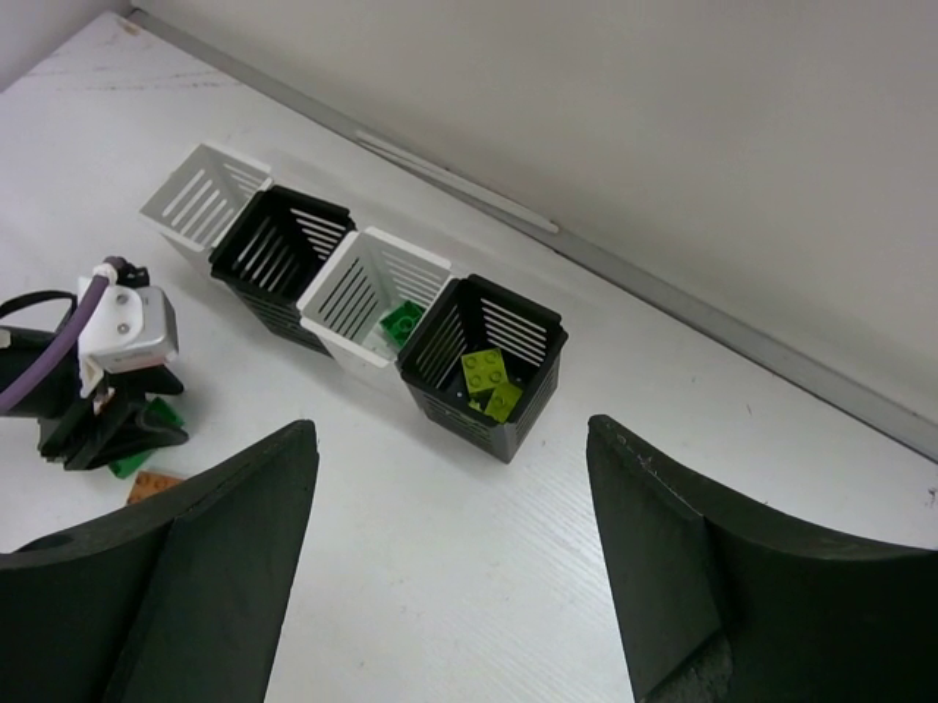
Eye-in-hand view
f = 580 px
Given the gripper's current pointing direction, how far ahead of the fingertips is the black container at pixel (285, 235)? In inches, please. Only counting the approach direction, the black container at pixel (285, 235) is forward of the fingertip plane by 11.6 inches.
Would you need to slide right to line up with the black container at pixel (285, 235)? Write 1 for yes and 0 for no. 0
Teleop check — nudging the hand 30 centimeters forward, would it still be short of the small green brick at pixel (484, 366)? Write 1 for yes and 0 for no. 0
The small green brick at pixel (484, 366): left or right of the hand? The side of the gripper that the small green brick at pixel (484, 366) is on is the right.
